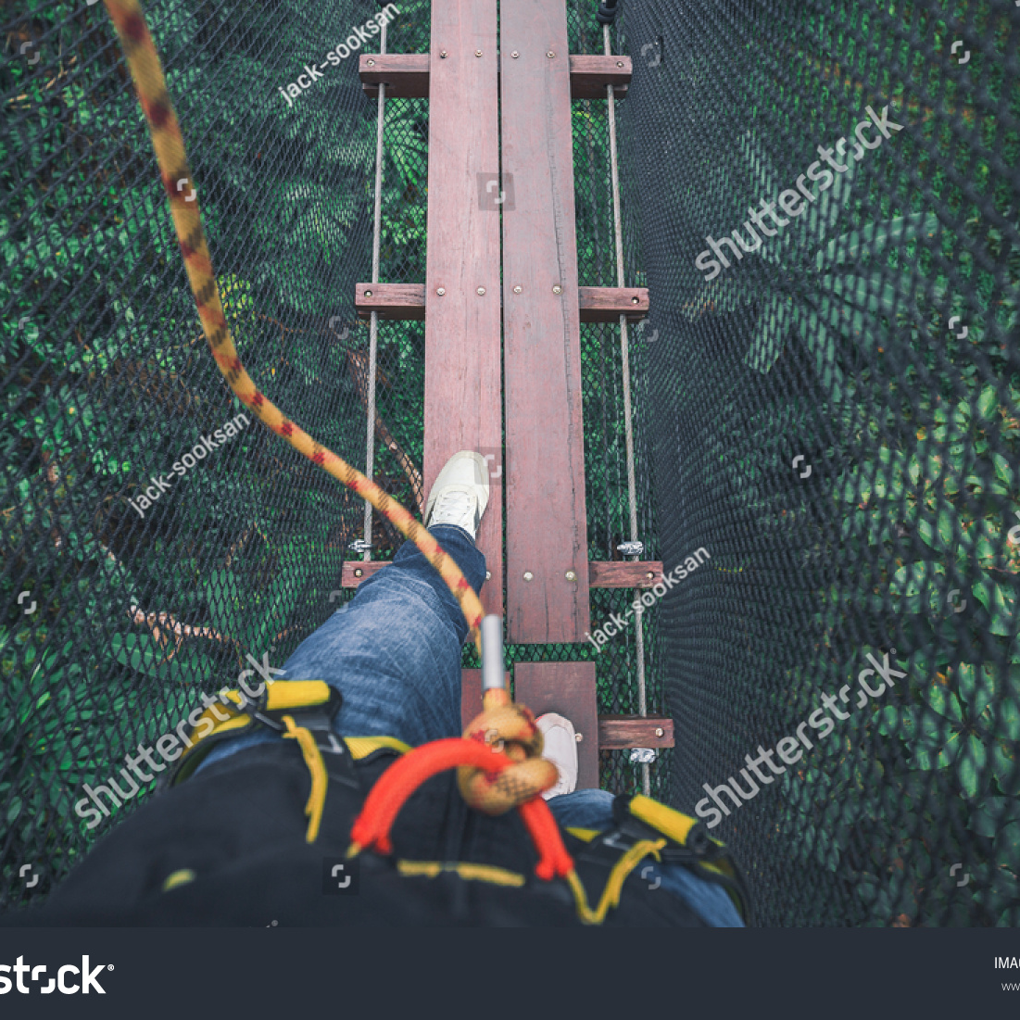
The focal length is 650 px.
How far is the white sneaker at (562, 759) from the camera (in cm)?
113.7
